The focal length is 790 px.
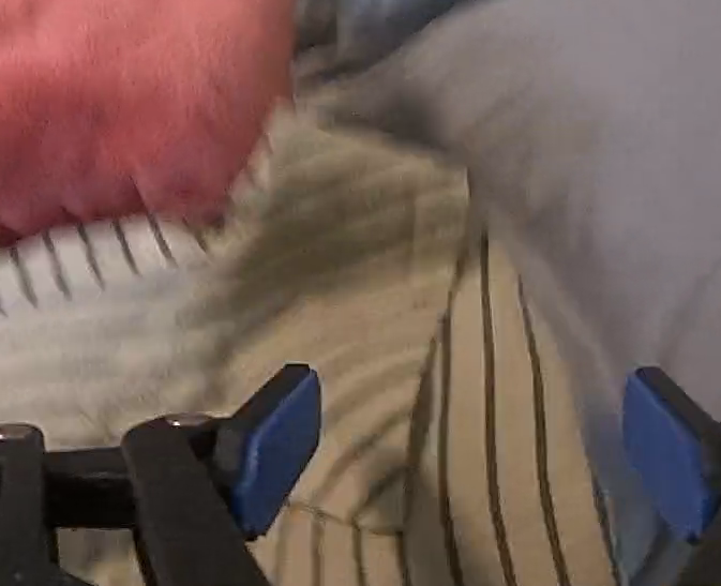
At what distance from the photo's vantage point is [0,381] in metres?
0.228

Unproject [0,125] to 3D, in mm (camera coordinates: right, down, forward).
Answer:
(-117, -50, 236)

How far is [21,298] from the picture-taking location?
24.0 cm

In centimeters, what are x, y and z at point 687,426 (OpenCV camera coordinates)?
(4.2, 1.8, 9.8)

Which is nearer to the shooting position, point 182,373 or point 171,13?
point 182,373

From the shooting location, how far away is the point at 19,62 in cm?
24.7

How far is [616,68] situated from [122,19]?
0.265 metres

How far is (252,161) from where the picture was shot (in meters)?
0.243

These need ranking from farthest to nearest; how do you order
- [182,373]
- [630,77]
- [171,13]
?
1. [630,77]
2. [171,13]
3. [182,373]

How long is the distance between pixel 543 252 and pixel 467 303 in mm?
116

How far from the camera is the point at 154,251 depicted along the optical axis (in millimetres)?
238

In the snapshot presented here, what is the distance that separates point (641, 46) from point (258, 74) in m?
0.257

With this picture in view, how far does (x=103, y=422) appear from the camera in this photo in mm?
217

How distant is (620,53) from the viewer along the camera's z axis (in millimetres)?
413

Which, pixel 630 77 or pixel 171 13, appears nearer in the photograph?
pixel 171 13

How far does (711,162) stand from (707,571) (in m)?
0.313

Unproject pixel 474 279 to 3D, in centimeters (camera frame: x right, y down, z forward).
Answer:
(3.3, -0.4, 23.5)

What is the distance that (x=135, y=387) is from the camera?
0.729 ft

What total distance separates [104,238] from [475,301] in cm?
11.5

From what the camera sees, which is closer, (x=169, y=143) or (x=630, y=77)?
(x=169, y=143)

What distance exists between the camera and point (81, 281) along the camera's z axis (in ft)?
0.783

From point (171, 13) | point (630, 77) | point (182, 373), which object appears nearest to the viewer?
point (182, 373)

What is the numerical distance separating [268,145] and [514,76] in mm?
218
